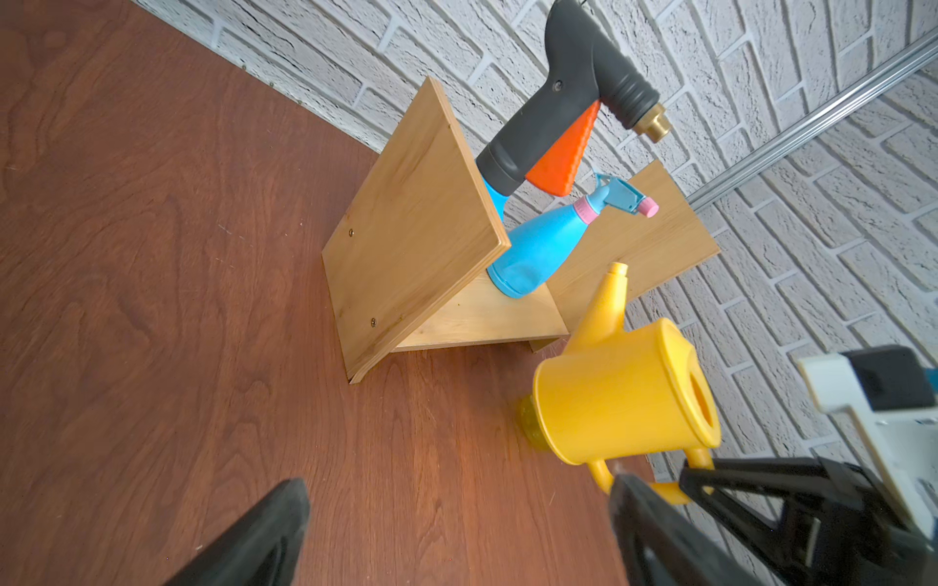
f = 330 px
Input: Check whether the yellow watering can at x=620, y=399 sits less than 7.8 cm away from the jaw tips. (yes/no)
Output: No.
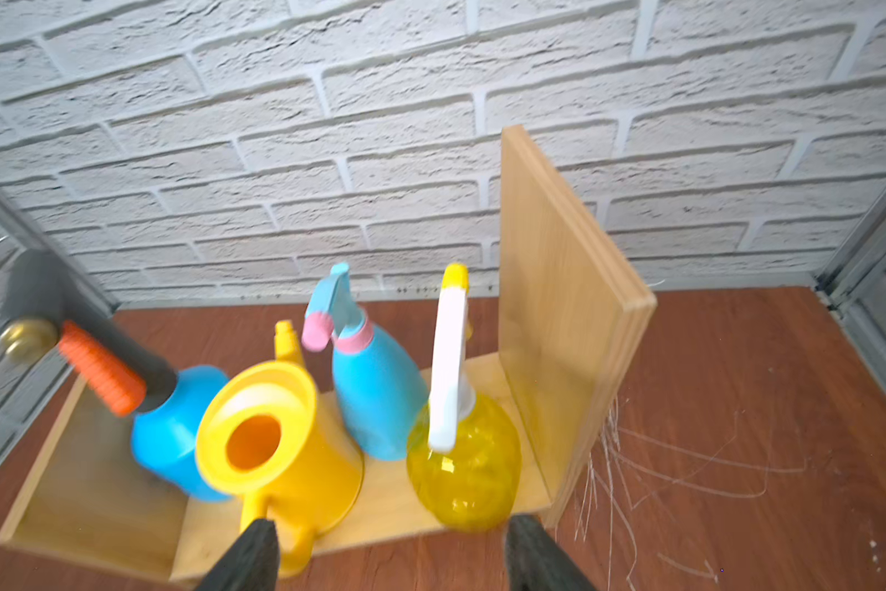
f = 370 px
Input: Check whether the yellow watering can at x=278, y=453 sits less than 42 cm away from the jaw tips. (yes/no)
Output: Yes.
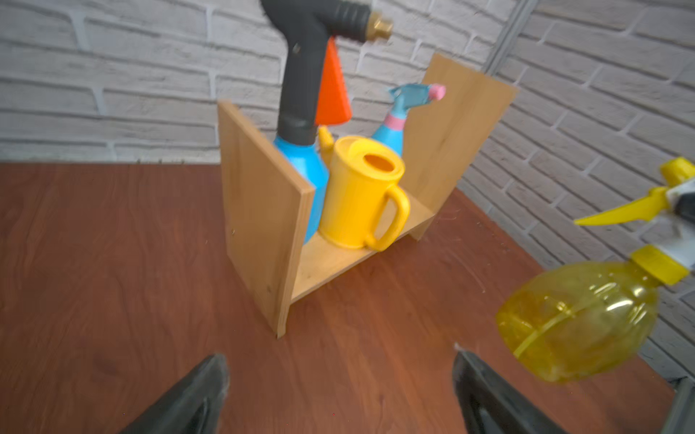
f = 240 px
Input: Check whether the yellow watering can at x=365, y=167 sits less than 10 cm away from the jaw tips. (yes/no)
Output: No.
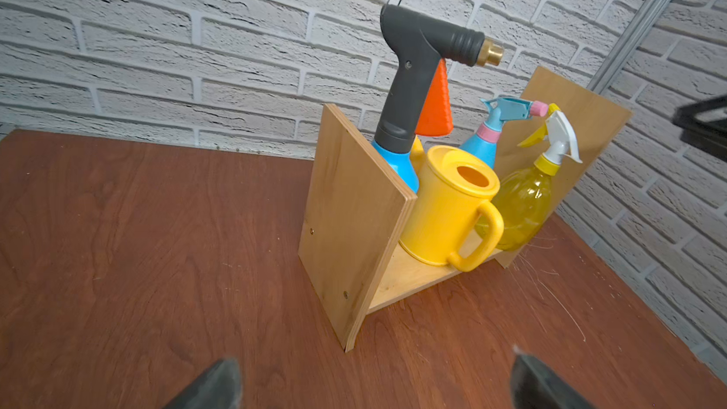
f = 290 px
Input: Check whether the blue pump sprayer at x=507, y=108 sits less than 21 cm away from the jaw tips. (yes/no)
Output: No.
